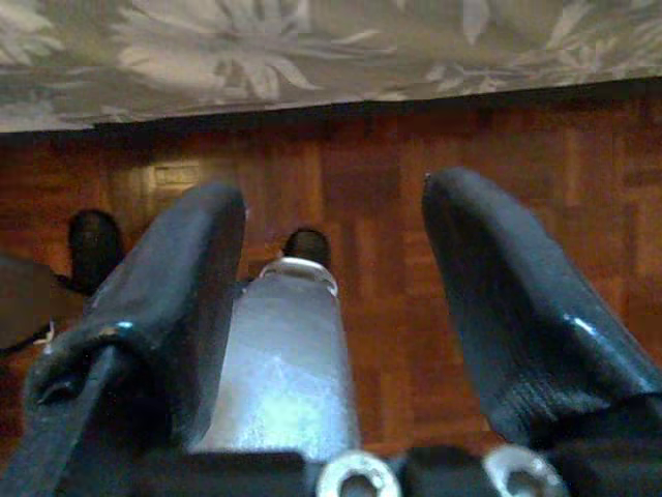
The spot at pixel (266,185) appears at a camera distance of 65.7 cm.
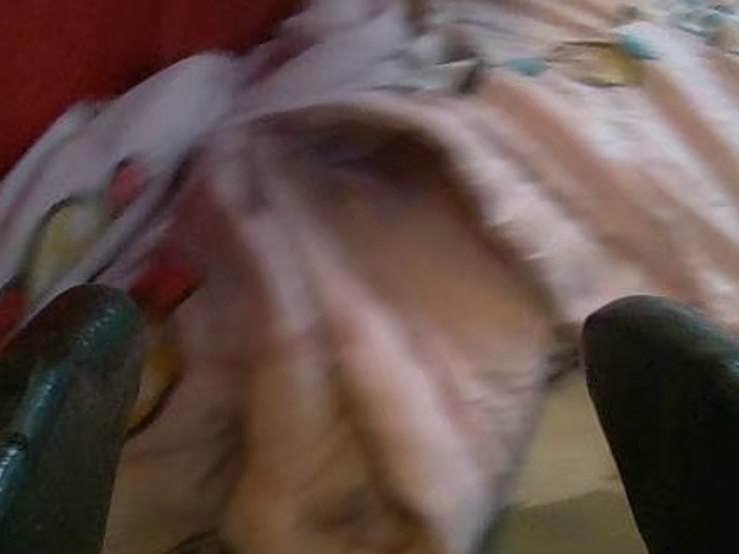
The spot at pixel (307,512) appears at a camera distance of 23.8 cm.
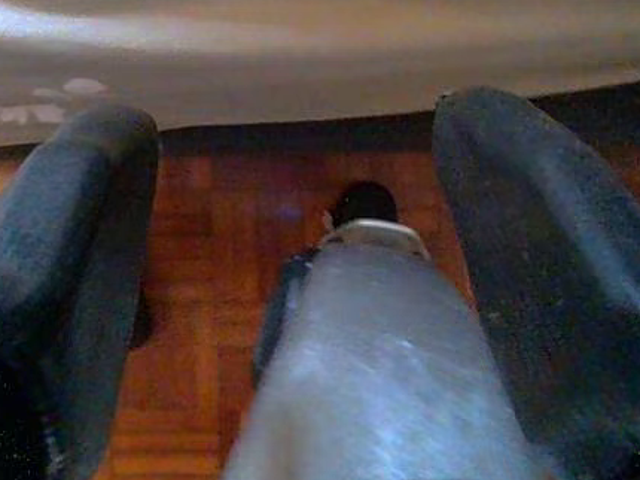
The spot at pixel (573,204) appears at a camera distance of 6.5 cm.
